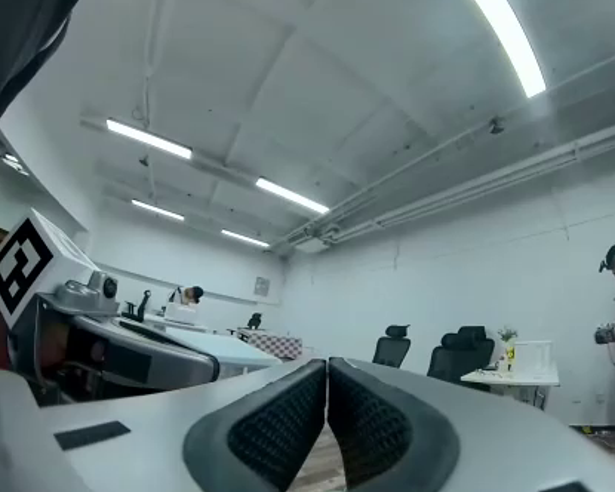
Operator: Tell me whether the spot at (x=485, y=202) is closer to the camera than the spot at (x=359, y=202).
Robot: Yes.
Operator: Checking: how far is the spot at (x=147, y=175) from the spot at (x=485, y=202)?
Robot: 6.27 m.
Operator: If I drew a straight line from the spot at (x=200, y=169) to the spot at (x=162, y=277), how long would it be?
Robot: 3.07 m.
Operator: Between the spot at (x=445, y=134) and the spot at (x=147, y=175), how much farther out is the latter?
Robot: 1.66 m.
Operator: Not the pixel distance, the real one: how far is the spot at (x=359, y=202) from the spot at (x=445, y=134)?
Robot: 1.81 m.
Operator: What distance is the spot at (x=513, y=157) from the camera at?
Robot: 2.12 m.
